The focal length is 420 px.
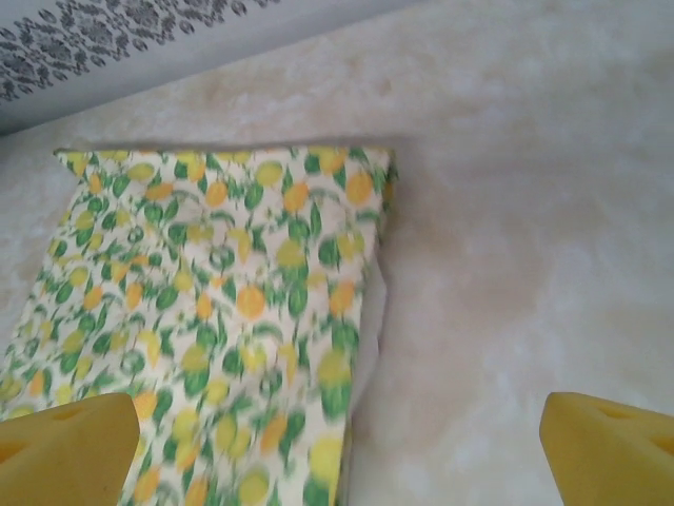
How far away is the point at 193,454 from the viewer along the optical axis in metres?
0.268

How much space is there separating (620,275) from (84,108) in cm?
56.8

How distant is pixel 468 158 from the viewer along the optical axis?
28.3 centimetres

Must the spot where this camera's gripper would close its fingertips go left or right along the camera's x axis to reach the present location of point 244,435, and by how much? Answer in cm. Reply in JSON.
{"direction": "left", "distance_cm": 5.6}

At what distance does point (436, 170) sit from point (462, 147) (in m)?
0.024

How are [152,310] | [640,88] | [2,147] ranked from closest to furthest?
[640,88], [152,310], [2,147]

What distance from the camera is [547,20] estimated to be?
298mm

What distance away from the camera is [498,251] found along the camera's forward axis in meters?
0.253

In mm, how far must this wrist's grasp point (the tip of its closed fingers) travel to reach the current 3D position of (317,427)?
137

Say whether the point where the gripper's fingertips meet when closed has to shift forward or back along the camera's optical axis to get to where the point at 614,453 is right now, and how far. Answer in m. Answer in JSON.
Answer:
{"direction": "back", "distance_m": 0.022}

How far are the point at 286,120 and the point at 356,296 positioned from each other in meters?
0.193

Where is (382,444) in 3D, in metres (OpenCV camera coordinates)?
(0.026, 0.108, 0.239)

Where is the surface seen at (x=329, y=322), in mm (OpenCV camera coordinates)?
(-5, 39, 250)

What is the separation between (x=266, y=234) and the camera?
0.304 meters

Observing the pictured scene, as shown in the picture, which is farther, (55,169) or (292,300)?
(55,169)

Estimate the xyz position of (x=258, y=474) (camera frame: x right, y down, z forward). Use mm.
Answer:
(-43, 118, 223)

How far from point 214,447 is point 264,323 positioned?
8.4 cm

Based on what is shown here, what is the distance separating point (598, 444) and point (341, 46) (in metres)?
0.370

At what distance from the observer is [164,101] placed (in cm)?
43.9

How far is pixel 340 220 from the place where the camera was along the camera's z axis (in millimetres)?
267

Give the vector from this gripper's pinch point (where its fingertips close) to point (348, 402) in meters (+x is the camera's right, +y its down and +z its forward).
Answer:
(0.005, 0.040, 0.123)

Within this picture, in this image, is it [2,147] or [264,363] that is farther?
[2,147]

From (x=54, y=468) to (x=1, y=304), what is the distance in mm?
467

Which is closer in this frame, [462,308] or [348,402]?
[348,402]

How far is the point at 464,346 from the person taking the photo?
242mm

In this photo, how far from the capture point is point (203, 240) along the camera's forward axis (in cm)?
31.2

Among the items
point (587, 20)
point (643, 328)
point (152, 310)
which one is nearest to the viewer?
point (643, 328)
